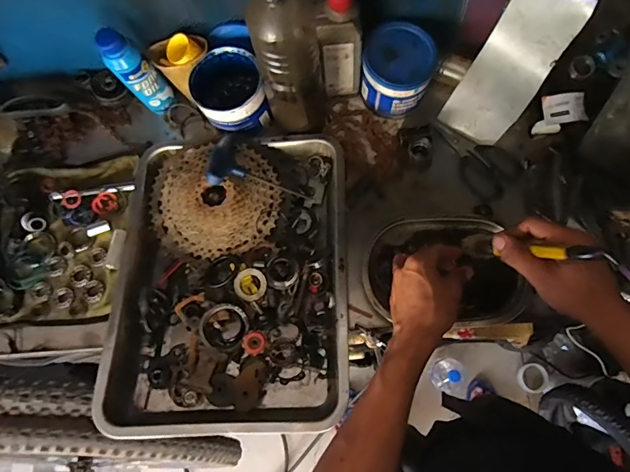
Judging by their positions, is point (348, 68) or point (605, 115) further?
point (348, 68)

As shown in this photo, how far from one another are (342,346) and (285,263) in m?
0.138

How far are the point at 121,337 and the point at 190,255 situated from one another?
0.131m

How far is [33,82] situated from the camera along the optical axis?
739mm

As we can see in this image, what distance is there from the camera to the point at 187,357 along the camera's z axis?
555 mm

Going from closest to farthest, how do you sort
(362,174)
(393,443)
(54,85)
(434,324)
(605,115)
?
(393,443)
(434,324)
(605,115)
(362,174)
(54,85)

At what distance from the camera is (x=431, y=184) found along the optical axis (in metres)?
0.627

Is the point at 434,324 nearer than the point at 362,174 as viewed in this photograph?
Yes

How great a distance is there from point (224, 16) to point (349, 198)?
0.301 meters

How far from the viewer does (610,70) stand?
1.957 ft

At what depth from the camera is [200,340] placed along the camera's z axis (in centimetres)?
55.4

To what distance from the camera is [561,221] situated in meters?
0.587

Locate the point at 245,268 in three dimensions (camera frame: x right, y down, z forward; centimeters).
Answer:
(-9.1, 4.4, 59.5)

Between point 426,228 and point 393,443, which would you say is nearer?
point 393,443

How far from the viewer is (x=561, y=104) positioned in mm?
600

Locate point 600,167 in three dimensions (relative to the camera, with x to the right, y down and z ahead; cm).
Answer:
(37.5, -8.9, 53.7)

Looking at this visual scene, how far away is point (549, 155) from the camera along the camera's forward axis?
0.618 meters

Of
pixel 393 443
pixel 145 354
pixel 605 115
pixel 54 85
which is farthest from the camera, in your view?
pixel 54 85

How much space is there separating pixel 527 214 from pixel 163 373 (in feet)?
1.707

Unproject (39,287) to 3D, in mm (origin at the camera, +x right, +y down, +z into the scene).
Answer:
(-382, 73, 645)

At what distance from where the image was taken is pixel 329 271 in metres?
0.570

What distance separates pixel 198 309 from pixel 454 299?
327 millimetres

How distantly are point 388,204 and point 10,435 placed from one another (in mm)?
733
